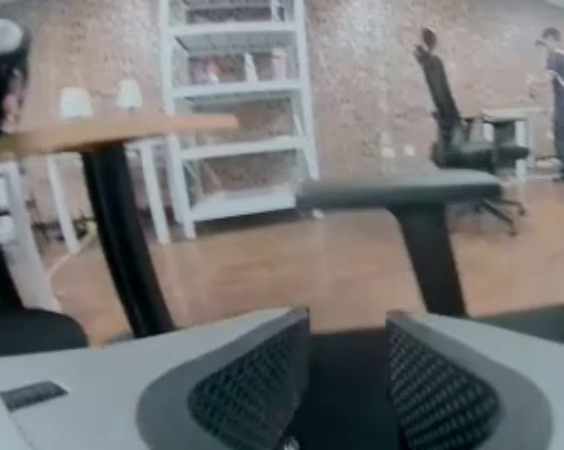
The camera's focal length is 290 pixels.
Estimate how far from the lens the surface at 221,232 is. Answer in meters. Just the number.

2.11

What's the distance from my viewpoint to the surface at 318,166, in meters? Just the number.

2.58

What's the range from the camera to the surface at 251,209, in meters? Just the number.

2.11

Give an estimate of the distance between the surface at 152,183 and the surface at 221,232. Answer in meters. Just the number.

0.57

